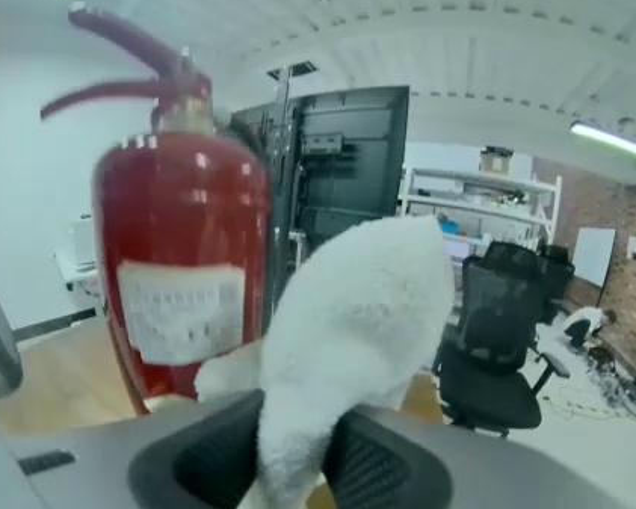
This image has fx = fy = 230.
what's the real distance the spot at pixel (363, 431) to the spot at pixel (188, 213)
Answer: 118 mm
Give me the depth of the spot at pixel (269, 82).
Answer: 2726 mm
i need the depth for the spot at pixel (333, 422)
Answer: 67 mm
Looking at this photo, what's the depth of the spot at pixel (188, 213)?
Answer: 101 mm
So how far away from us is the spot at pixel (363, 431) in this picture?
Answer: 62 mm
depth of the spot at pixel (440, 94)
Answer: 2548 mm
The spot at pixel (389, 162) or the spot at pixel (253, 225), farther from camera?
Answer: The spot at pixel (389, 162)
